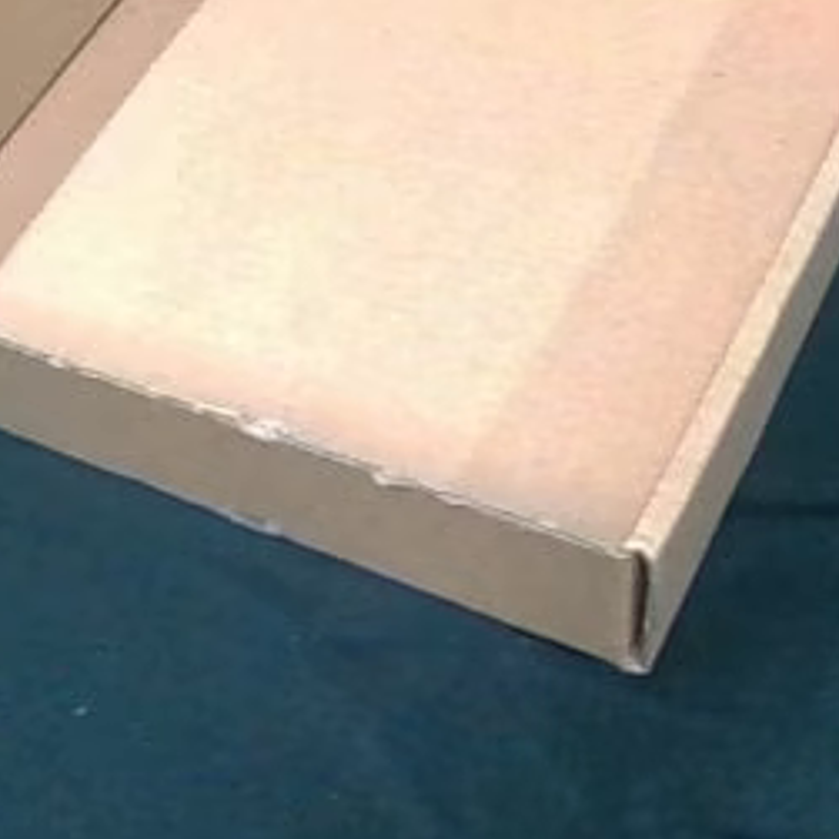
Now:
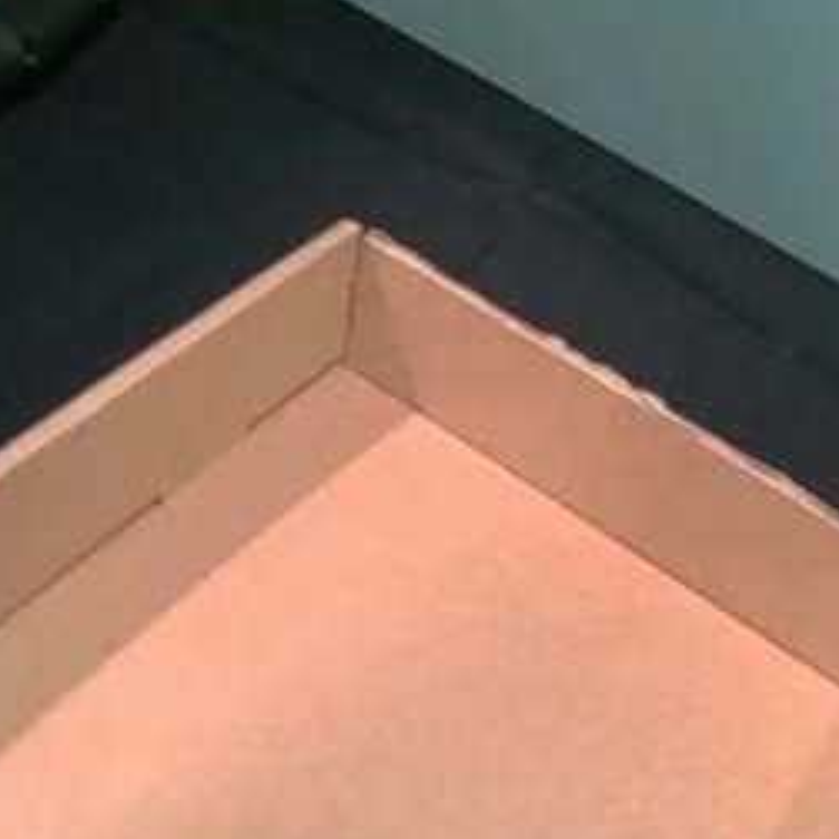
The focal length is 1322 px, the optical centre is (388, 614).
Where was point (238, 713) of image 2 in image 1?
[236, 105]
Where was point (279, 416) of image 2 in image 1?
out of view
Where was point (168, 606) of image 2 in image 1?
[162, 53]
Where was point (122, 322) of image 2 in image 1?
out of view
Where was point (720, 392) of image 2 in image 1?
out of view
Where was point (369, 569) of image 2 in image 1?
out of view
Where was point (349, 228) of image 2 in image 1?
out of view
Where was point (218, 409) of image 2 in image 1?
out of view
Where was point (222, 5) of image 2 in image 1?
out of view
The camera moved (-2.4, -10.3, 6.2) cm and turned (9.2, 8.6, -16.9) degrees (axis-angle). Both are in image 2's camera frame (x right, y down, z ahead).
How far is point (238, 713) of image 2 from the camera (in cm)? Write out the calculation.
Same point in image 1: (236, 105)
Lens distortion: small
With the camera's turn undone = (236, 105) rotated by (-9.2, -8.6, 16.9) degrees = (167, 277)
Parallax in y = 277 - 713 = -436 px
Pixels from centre = 277 - 614 = -337 px
Depth = (focal length * move down - pixels from centre * move ahead) / parallax = (1322 * (-10.3) - (-337) * 6.2) / (-436) = (-13616.6 - (-2089.4)) / (-436) = -11527.2 / (-436) = 26.4 cm
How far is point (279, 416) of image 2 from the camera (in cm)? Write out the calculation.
Same point in image 1: out of view, so can't triangulate
Estimated depth ~ 31.3 cm
